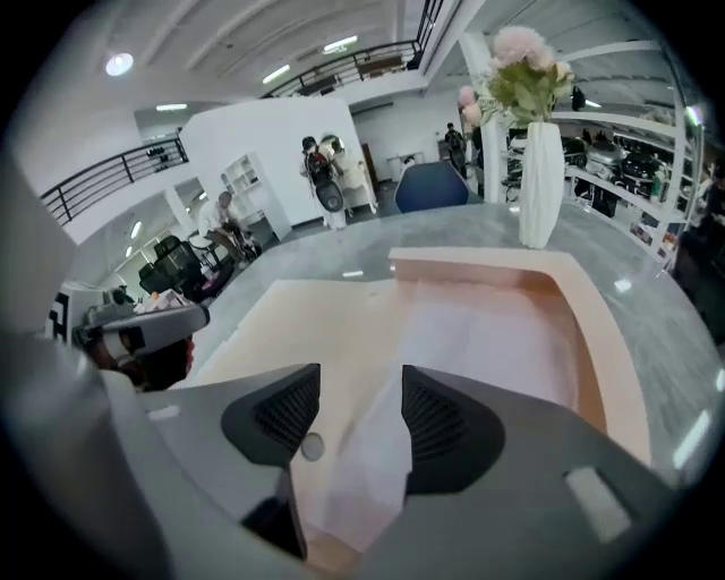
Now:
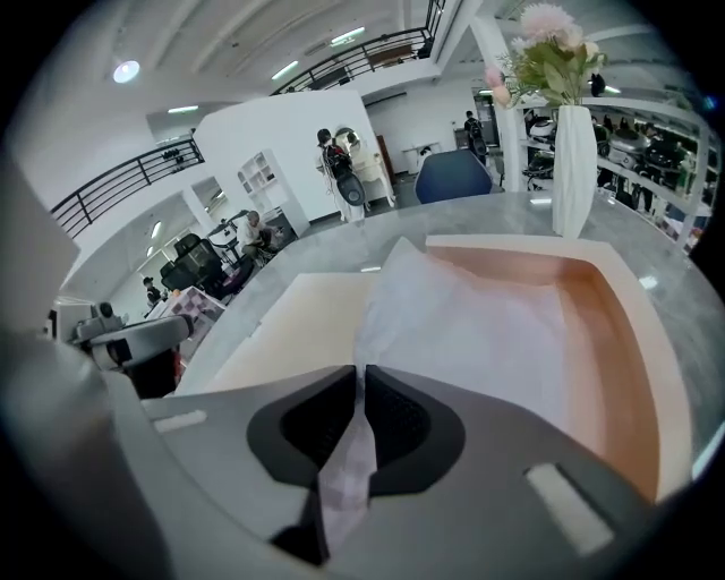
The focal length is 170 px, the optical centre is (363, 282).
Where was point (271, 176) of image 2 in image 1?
[255, 179]
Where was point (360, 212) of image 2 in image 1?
[342, 218]
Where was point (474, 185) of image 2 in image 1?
[451, 195]
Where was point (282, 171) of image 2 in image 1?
[266, 175]
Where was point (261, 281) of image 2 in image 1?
[239, 285]
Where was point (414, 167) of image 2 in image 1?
[397, 175]
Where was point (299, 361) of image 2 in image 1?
[274, 364]
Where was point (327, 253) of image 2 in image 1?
[305, 259]
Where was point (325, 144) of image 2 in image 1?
[308, 151]
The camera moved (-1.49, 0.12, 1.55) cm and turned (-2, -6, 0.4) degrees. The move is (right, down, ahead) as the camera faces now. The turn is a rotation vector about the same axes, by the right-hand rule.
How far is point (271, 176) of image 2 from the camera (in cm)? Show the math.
In image 1: (255, 179)
Lens distortion: too large to triangulate
Depth ≈ 295.6 cm
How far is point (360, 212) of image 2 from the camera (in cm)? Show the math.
In image 1: (342, 218)
Lens distortion: small
Without the rotation = (342, 218) rotated by (2, 6, -0.4) degrees = (359, 212)
Parallax in x = 359 − 360 = -1 px, too small to triangulate
Depth ≈ 256.0 cm
